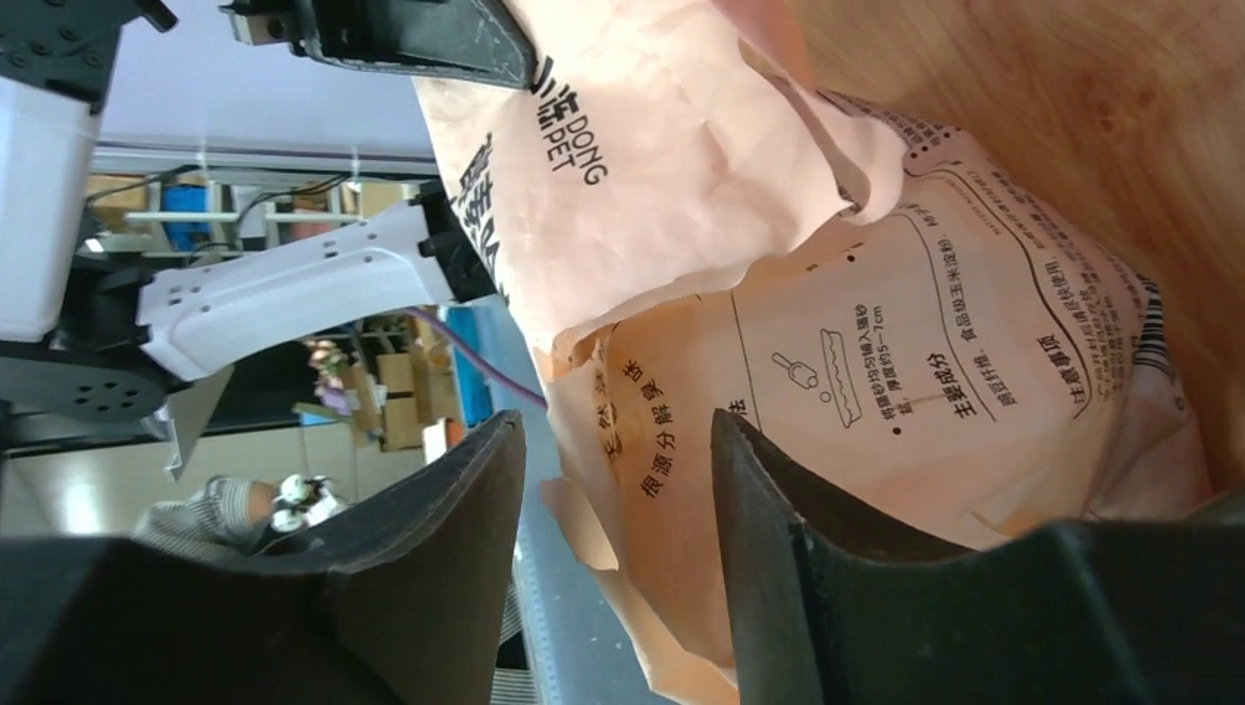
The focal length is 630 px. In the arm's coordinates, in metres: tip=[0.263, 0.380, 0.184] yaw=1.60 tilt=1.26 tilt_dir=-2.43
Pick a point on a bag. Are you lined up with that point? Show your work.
Bag: at (931, 345)
Going straight down, the gripper lands at: (591, 425)
Offset right in the image ≈ 0.035 m
Offset up in the image ≈ 0.018 m
Image right, in the arm's axes = (cos(yaw), sin(yaw)) = (cos(1.60), sin(1.60)) = (-0.029, 1.000)
Image up, in the arm's axes = (-sin(yaw), cos(yaw)) = (-1.000, -0.029)
Move = offset right × image right + offset up × image up = 0.035 × (-0.029, 1.000) + 0.018 × (-1.000, -0.029) = (-0.019, 0.034) m
Goal = tip + move = (0.263, 0.380) + (-0.019, 0.034) = (0.244, 0.414) m
Distance to move = √((-0.019)² + 0.034²) = 0.039 m
Lined up (within 0.02 m)? 0.039 ≥ 0.02, so no
